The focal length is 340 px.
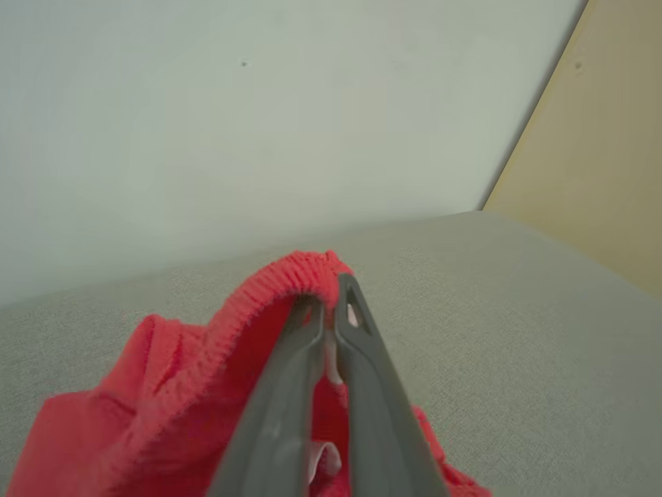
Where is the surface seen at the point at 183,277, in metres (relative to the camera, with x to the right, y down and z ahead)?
(-0.136, 0.026, 0.319)

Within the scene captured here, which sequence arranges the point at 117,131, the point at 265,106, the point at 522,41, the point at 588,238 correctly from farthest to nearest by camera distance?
the point at 588,238
the point at 522,41
the point at 265,106
the point at 117,131

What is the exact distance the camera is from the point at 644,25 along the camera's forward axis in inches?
23.05

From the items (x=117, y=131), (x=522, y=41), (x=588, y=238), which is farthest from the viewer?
(x=588, y=238)

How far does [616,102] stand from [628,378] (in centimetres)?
57.3

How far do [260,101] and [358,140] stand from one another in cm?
18.7

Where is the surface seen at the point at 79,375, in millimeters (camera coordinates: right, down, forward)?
(-162, 81, 218)

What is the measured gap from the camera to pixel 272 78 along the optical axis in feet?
1.404

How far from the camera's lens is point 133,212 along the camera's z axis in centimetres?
39.4

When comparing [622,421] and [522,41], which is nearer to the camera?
[622,421]

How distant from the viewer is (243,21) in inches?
14.74

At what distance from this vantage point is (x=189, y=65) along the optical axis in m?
0.359

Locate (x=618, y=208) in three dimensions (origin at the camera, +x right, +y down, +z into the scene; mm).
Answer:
(591, -85, 674)

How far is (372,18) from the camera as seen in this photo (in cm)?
46.7

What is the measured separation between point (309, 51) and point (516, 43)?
410mm

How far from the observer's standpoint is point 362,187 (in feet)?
2.023

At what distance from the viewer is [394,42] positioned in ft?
1.648

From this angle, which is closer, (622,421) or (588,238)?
(622,421)

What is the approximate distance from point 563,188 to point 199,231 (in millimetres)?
744

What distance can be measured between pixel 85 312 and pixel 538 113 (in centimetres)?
86.6

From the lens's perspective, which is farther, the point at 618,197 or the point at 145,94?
the point at 618,197

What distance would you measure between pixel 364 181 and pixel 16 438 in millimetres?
540

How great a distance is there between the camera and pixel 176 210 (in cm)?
42.5
